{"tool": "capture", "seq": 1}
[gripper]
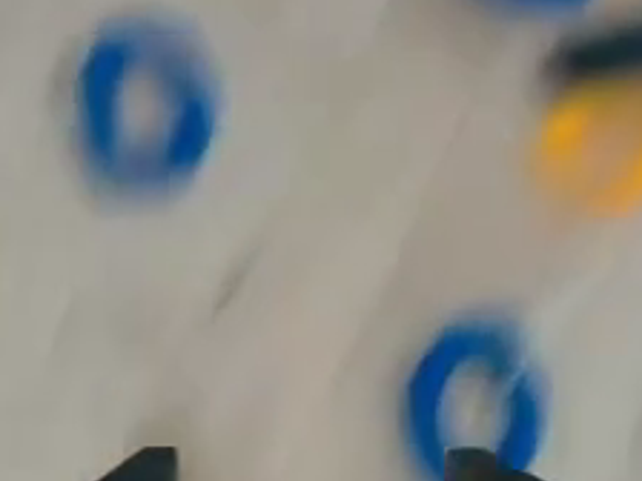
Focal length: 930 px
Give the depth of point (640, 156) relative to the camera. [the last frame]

Looks like 36.5 centimeters.

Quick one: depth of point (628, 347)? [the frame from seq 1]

Looks like 32.7 centimeters.

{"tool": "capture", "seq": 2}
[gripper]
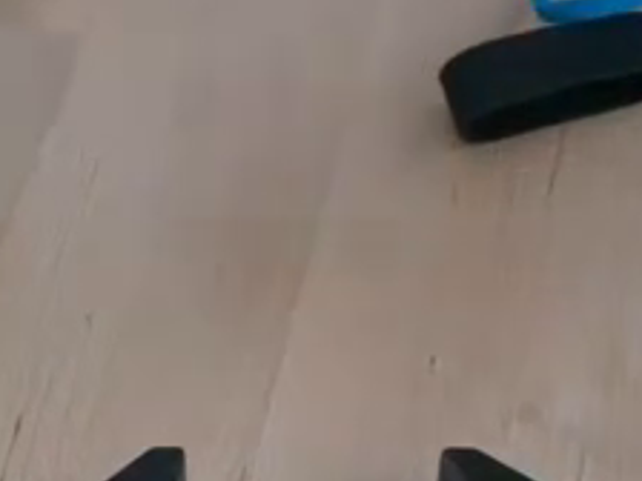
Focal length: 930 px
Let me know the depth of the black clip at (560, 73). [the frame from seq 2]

It's about 24.6 centimeters away.

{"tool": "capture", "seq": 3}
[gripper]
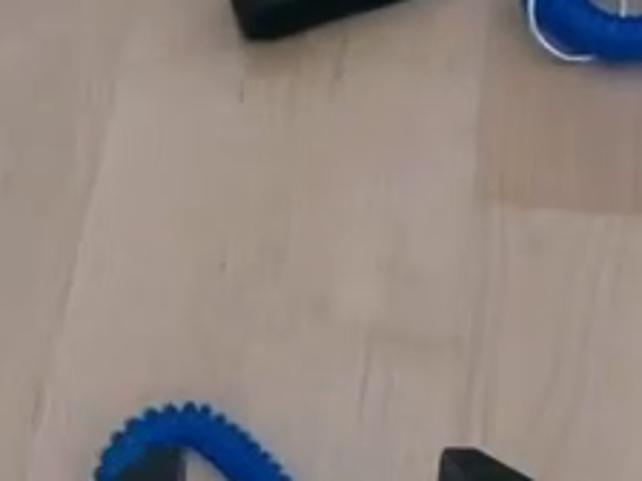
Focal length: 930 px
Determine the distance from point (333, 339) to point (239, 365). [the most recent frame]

Around 2.3 centimeters, point to point.

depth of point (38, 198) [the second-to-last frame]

Estimated at 27.6 centimeters.

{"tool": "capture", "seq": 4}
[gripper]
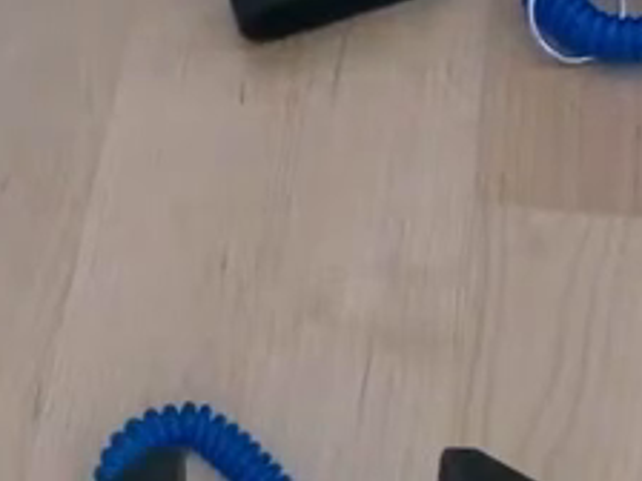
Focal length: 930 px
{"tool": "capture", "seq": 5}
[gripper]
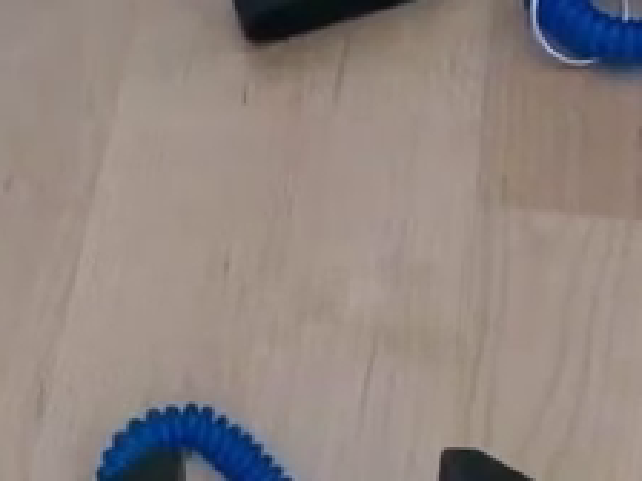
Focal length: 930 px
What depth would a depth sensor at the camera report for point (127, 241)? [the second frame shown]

It's about 26.3 centimeters away.

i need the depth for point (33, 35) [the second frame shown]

Its depth is about 30.9 centimeters.

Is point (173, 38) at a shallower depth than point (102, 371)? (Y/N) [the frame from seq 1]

N.

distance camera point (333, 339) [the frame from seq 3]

21.6 centimeters or so.

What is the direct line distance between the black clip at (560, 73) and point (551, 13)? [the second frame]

Straight line: 3.4 centimeters.

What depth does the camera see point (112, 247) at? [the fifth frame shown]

It's roughly 22.9 centimeters from the lens.

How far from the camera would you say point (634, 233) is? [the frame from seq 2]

Roughly 23.9 centimeters.

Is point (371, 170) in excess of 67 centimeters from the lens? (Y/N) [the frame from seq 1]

N.

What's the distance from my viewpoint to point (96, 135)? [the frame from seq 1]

Close to 30.0 centimeters.

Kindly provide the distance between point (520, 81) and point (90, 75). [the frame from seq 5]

Just about 11.2 centimeters.

